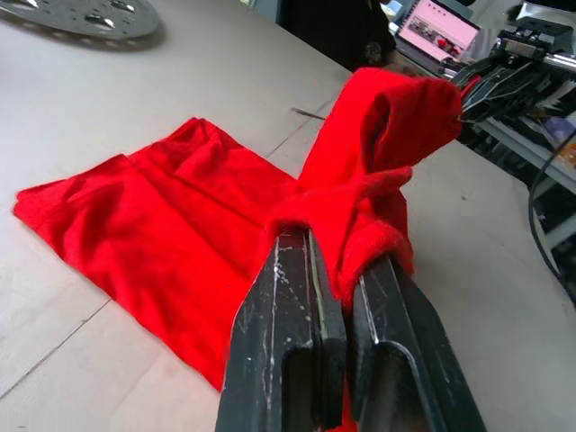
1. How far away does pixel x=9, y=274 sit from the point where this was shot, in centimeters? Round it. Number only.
16
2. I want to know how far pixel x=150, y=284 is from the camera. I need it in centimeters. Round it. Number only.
19
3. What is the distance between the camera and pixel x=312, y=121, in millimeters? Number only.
425
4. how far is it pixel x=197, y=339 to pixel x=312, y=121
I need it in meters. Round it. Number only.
0.31
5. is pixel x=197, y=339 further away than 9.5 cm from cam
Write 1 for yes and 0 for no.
1
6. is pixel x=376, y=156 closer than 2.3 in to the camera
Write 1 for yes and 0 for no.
0
